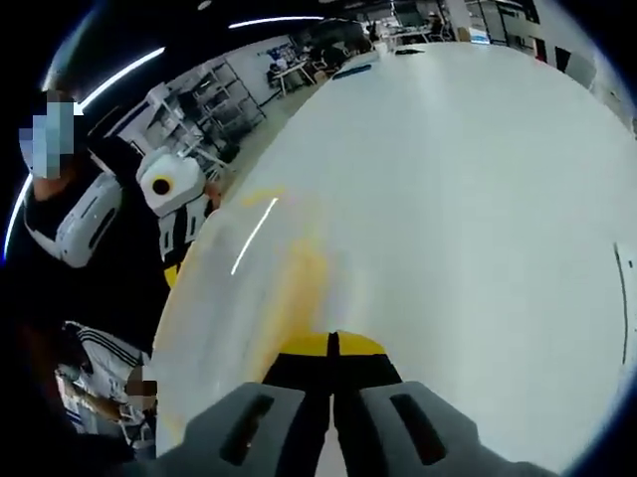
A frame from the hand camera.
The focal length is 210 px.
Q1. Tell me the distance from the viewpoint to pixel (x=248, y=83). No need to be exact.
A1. 379 cm, roughly.

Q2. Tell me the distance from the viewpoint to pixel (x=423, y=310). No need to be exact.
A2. 14 cm, roughly.

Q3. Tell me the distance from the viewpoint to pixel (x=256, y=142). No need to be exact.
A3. 304 cm, roughly.

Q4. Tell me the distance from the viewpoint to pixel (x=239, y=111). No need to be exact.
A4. 366 cm, roughly.

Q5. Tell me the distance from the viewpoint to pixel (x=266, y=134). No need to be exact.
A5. 309 cm, roughly.

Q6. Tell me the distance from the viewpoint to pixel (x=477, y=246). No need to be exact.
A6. 14 cm, roughly.

